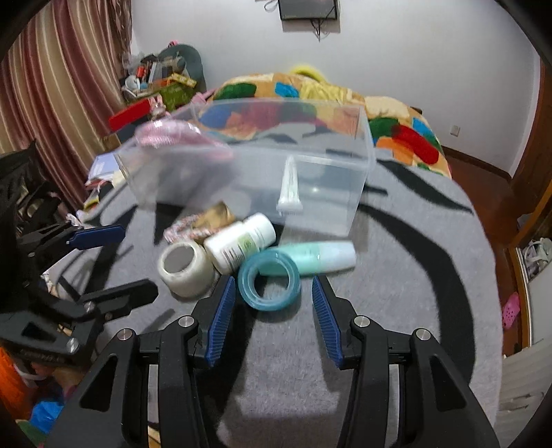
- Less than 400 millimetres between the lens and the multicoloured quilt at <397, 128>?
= no
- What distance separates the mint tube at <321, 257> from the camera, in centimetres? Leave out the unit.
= 14.4
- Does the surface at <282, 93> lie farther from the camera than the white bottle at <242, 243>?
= yes
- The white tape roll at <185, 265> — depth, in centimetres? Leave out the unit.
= 13.8
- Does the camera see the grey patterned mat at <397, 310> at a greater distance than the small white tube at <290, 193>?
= no
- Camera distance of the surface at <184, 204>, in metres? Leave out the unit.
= 0.217
